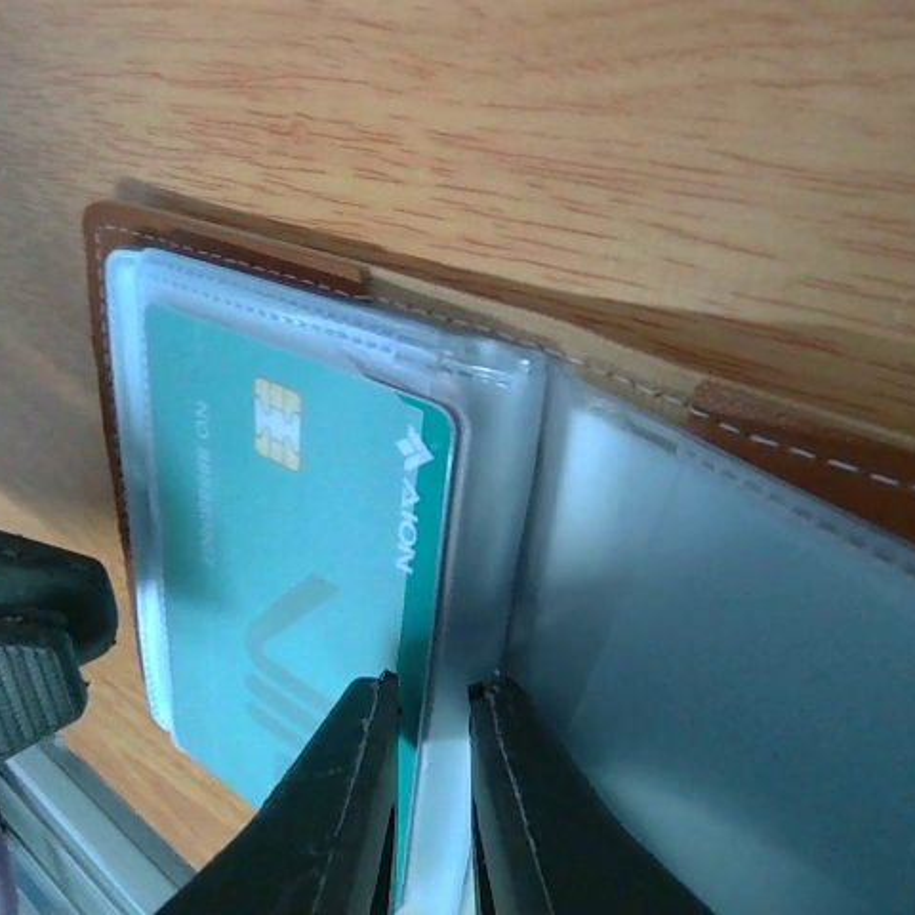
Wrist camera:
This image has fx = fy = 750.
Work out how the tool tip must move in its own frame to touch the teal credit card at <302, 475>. 1.7 cm to the left, 2.8 cm up and 1.2 cm forward
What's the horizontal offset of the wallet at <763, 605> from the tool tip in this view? 3.1 cm to the right
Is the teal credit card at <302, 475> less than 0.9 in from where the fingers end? no
